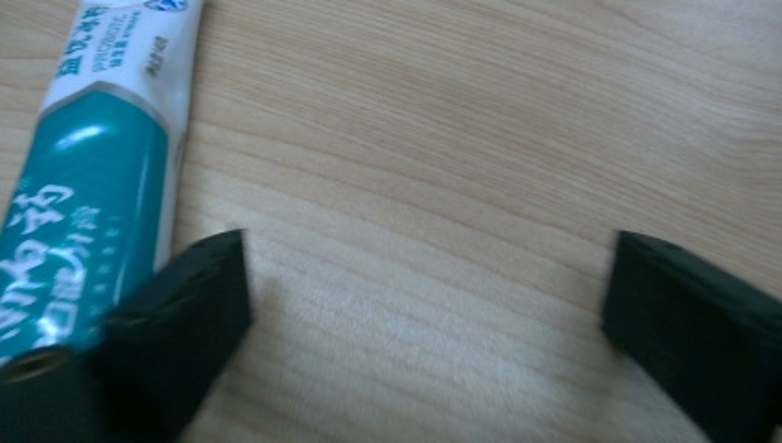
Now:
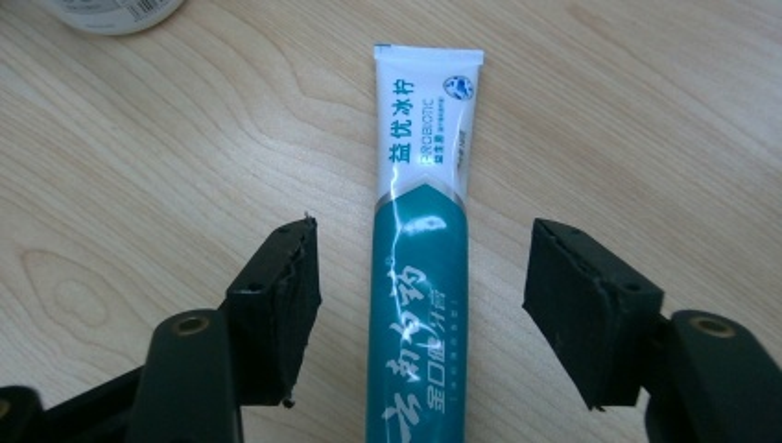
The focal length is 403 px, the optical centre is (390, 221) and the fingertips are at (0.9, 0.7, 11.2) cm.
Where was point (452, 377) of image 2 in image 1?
[91, 321]
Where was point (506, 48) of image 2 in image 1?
out of view
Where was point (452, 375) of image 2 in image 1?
[91, 318]
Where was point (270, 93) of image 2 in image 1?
out of view
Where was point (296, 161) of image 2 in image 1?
out of view
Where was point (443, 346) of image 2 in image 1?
[84, 276]
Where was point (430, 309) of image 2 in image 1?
[69, 231]
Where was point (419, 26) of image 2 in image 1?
out of view
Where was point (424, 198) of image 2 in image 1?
[90, 105]
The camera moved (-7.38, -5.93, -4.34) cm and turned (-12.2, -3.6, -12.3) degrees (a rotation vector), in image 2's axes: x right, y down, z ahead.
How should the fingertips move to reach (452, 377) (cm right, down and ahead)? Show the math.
Same point in image 1: (91, 321)
Lens distortion: small
With the camera's turn undone = (91, 321) rotated by (12.2, 3.6, 12.3) degrees = (127, 172)
Disparity in x = 127 - 452 = -325 px
Pixels from centre = 127 - 390 = -263 px
Depth = (focal length * move right - pixels from centre * move ahead) / disparity = (403 * (-7.38) - (-263) * (-4.34)) / (-325) = (-2974.14 - 1141.42) / (-325) = -4115.56 / (-325) = 12.7 cm
Right of the camera = (x - centre x) * depth / focal length = (452 - 390) * 12.7 / 403 = 2.0 cm
Down from the camera = (y - centre y) * depth / focal length = (377 - 221) * 12.7 / 403 = 4.9 cm
Offset = (right, down, depth) - fingertips = (2.0, 4.9, 12.7) - (0.9, 0.7, 11.2) = (1.1, 4.2, 1.5) cm
Between the fingers? no
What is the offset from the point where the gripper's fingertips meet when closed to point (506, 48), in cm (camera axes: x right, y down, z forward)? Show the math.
Same point in image 1: out of view, so can't triangulate
Estimated depth: about 17.9 cm
Right of the camera = (x - centre x) * depth / focal length = (506 - 390) * 17.9 / 403 = 5.2 cm
Down from the camera = (y - centre y) * depth / focal length = (48 - 221) * 17.9 / 403 = -7.7 cm
Offset = (right, down, depth) - fingertips = (5.2, -7.7, 17.9) - (0.9, 0.7, 11.2) = (4.3, -8.4, 6.7) cm
Between the fingers? no
